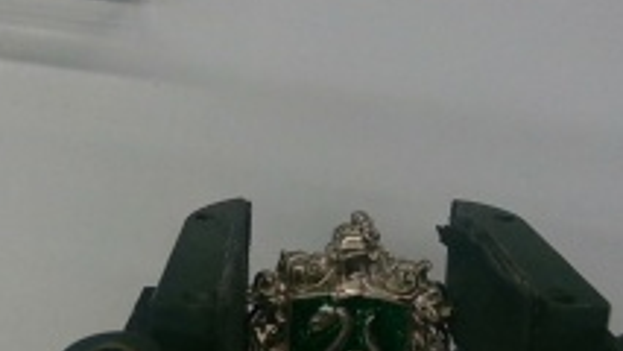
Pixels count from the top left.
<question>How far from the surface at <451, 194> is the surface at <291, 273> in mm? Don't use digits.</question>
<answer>eighty-three millimetres</answer>
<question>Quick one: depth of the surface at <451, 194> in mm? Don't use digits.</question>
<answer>one hundred sixty-one millimetres</answer>
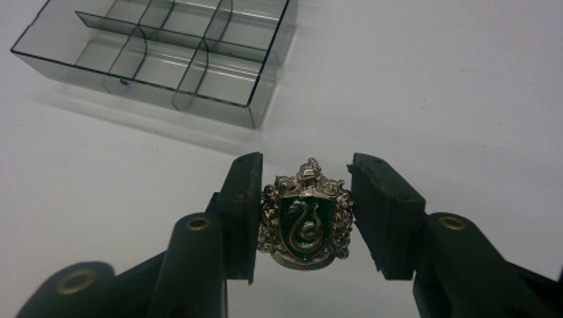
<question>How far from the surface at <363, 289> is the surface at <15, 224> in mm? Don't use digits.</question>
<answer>two hundred forty-six millimetres</answer>
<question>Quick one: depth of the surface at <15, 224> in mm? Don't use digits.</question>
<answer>two hundred six millimetres</answer>
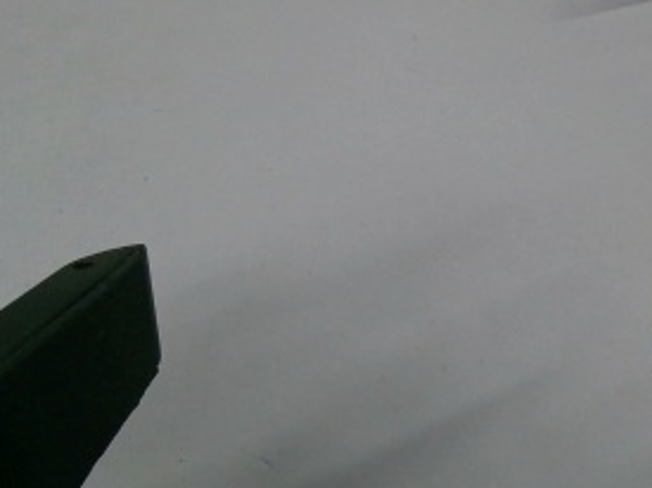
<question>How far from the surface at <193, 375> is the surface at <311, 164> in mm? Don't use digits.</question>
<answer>seventy-nine millimetres</answer>
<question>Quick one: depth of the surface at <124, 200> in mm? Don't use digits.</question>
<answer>one hundred sixty-eight millimetres</answer>
